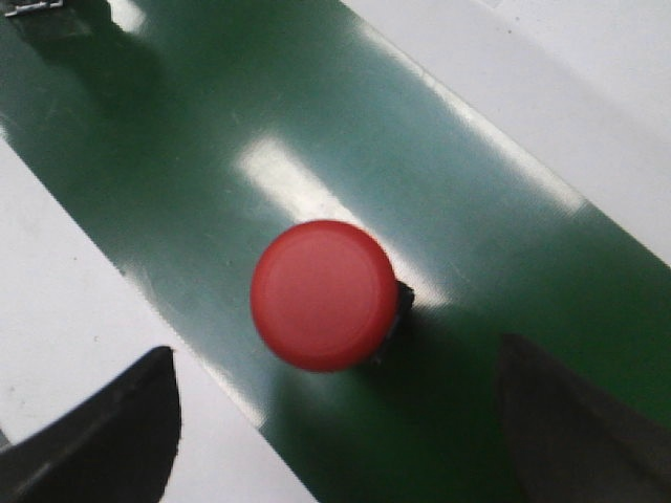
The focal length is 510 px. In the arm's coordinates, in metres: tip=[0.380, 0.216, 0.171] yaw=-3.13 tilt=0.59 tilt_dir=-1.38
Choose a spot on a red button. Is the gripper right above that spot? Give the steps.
Red button: pixel (325, 288)
Spot straight below the gripper: (352, 378)
Error right in the picture ≈ -0.006 m
Error up in the picture ≈ 0.023 m
Picture right, in the arm's axes = (cos(yaw), sin(yaw)) = (cos(-3.13), sin(-3.13)) = (-1.000, -0.012)
Picture up, in the arm's axes = (-sin(yaw), cos(yaw)) = (0.012, -1.000)
Move = error right × picture right + error up × picture up = -0.006 × (-1.000, -0.012) + 0.023 × (0.012, -1.000) = (0.006, -0.023) m
New position = tip + move = (0.380, 0.216) + (0.006, -0.023) = (0.386, 0.193) m
Distance to move = √(0.006² + (-0.023)²) = 0.024 m
Lined up (within 0.02 m)? 0.024 ≥ 0.02, so no
